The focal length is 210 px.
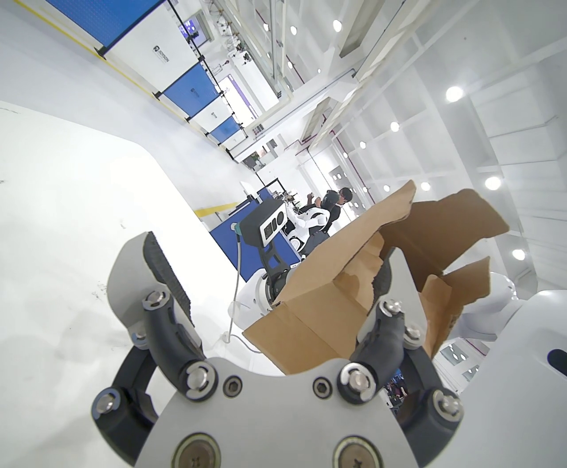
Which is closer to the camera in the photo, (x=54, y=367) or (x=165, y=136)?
(x=54, y=367)

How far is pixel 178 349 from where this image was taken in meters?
0.068

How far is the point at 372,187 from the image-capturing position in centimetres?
695.0

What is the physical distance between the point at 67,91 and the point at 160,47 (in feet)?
7.040

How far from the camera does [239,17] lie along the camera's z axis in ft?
16.768

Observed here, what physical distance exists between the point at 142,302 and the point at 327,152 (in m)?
7.309

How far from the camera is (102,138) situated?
43.5 centimetres

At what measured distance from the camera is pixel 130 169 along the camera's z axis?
468mm

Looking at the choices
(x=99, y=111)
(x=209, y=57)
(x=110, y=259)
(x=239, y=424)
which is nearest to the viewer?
(x=239, y=424)

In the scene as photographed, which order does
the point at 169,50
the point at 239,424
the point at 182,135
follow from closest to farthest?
the point at 239,424
the point at 169,50
the point at 182,135

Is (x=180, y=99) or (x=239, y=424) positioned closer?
(x=239, y=424)

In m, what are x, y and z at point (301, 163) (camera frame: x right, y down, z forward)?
(0.782, -2.341, 6.504)

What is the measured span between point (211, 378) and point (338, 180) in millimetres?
7322

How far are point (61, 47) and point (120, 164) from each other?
2.796 m

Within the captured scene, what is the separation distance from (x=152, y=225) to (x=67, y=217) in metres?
0.165

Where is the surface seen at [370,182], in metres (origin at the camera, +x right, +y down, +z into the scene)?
(3.103, -1.897, 6.933)

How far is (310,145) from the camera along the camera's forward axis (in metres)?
6.367

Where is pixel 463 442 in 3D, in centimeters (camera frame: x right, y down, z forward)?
(25.1, 27.2, 24.5)

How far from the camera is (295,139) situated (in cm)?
645.4

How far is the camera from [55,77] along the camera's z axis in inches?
59.10

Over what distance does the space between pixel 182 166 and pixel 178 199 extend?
2771 mm

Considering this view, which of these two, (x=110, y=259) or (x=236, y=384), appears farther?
(x=110, y=259)

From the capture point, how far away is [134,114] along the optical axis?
8.255 ft
